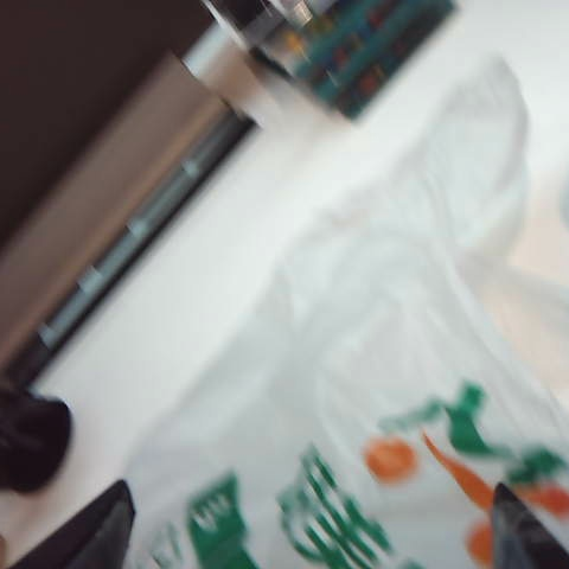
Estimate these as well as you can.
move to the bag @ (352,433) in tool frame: 0.1 inches to the right, 6.3 inches down, 7.1 inches forward
